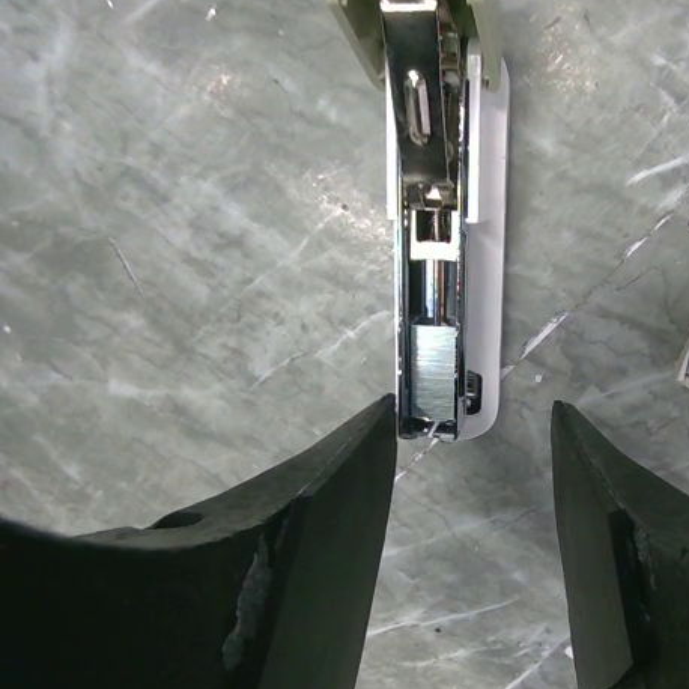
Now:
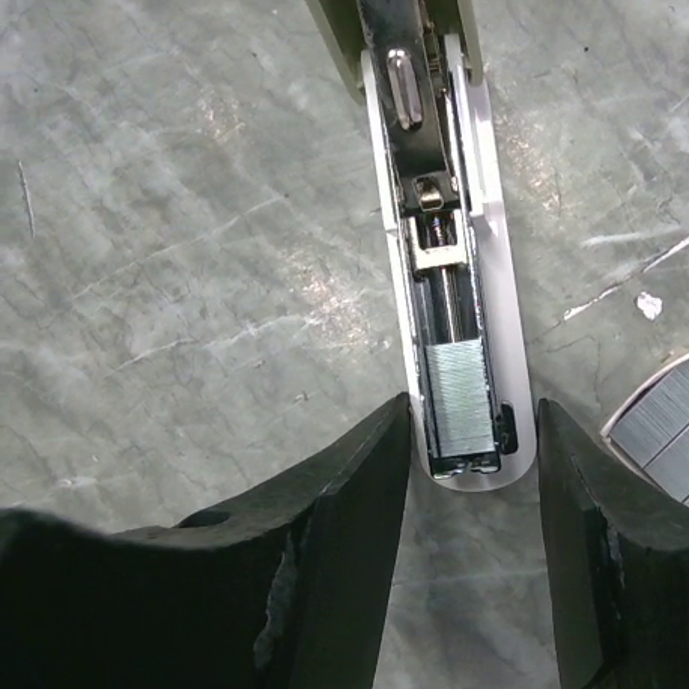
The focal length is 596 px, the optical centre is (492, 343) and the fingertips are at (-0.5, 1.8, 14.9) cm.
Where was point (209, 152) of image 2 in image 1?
[265, 185]
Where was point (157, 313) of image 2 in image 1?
[266, 338]
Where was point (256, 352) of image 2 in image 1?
[359, 351]
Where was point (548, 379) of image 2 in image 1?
[622, 314]
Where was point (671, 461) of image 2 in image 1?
out of view
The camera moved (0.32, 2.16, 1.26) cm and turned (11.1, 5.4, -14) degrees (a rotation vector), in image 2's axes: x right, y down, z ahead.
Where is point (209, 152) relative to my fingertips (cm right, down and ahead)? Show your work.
Same point in image 1: (265, 185)
Lens distortion: small
Corrected for the turn = (265, 185) rotated by (-11.1, -5.4, 14) degrees = (241, 243)
Parallax in y = 243 − 152 = 91 px
Pixels from centre = 243 − 343 = -100 px
Depth = (focal length × move down − pixels from centre × move ahead) ÷ parallax = (596 × 2.16 − (-100) × 1.26) ÷ 91 = (1287.36 − (-126)) ÷ 91 = 1413.36 ÷ 91 = 15.5 cm
Right of the camera = (x − centre x) × depth ÷ focal length = (209 − 492) × 15.5 ÷ 596 = -7.4 cm
Down from the camera = (y − centre y) × depth ÷ focal length = (152 − 343) × 15.5 ÷ 596 = -5.0 cm
From the fingertips = (right, down, depth) − fingertips = (-7.4, -5.0, 15.5) − (-0.5, 1.8, 14.9) = (-6.9, -6.8, 0.6) cm
If I closed now, would that point be between the fingertips? no
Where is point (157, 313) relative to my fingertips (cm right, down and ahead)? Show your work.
Same point in image 1: (266, 338)
Lens distortion: small
Corrected for the turn = (266, 338) rotated by (-11.1, -5.4, 14) degrees = (191, 391)
Parallax in y = 391 − 313 = 78 px
Pixels from centre = 391 − 343 = 48 px
Depth = (focal length × move down − pixels from centre × move ahead) ÷ parallax = (596 × 2.16 − 48 × 1.26) ÷ 78 = (1287.36 − 60.48) ÷ 78 = 1226.88 ÷ 78 = 15.7 cm
Right of the camera = (x − centre x) × depth ÷ focal length = (157 − 492) × 15.7 ÷ 596 = -8.8 cm
Down from the camera = (y − centre y) × depth ÷ focal length = (313 − 343) × 15.7 ÷ 596 = -0.8 cm
From the fingertips = (right, down, depth) − fingertips = (-8.8, -0.8, 15.7) − (-0.5, 1.8, 14.9) = (-8.3, -2.6, 0.8) cm
If I closed now, would that point be between the fingertips? no
